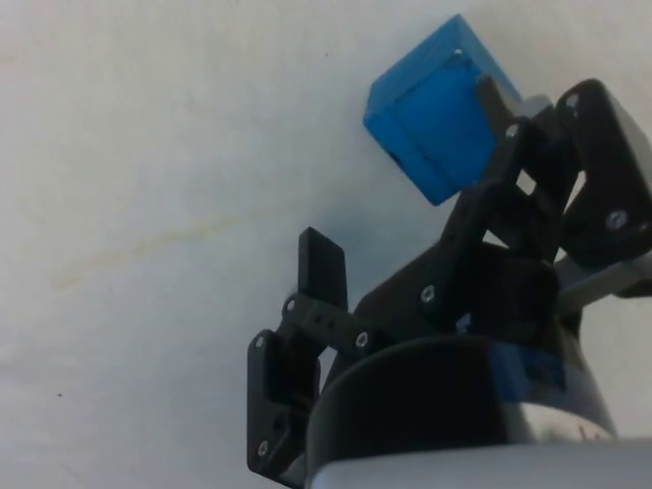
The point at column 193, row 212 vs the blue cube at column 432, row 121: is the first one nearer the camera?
No
